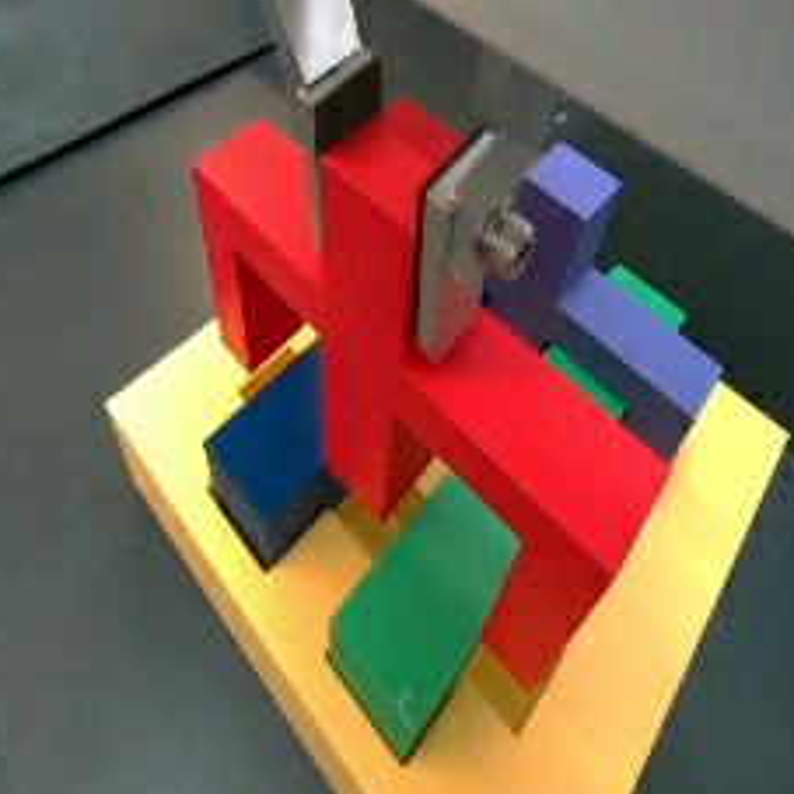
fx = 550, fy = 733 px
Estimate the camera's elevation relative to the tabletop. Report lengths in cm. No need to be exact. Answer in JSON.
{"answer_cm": 25}
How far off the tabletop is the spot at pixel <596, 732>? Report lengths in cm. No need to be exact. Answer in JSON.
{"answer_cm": 5}
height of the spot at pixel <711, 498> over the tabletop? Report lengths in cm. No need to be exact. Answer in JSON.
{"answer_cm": 5}
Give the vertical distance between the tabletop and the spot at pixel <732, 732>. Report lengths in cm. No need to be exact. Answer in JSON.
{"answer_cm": 0}
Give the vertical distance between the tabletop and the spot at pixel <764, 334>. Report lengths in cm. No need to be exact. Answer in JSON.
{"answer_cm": 4}
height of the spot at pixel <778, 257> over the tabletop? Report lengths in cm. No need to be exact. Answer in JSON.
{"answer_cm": 7}
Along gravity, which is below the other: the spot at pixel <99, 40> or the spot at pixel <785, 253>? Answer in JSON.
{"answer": "spot at pixel <99, 40>"}
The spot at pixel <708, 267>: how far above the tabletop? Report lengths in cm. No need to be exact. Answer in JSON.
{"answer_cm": 5}
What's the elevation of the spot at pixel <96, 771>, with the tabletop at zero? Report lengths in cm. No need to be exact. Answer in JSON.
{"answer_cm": 0}
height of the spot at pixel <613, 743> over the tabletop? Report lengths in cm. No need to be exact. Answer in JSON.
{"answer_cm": 5}
